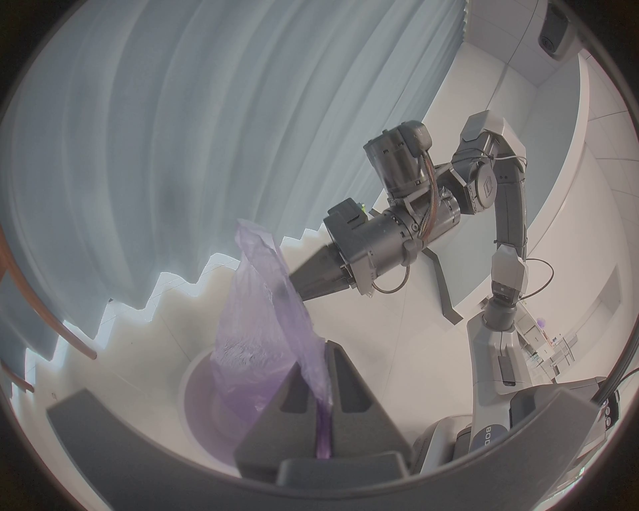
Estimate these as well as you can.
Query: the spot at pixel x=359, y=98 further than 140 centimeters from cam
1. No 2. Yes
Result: 1
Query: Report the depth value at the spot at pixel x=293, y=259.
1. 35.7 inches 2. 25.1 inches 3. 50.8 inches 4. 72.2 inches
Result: 1
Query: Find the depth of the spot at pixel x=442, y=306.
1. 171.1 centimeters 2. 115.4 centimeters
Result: 2
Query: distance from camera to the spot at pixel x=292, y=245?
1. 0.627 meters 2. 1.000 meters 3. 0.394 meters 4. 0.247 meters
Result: 2
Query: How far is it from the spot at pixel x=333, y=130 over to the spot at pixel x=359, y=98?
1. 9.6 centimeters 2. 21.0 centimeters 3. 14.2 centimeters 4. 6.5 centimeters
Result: 2
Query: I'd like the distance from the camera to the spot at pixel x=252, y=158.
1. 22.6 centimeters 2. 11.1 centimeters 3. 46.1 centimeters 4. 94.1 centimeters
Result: 3
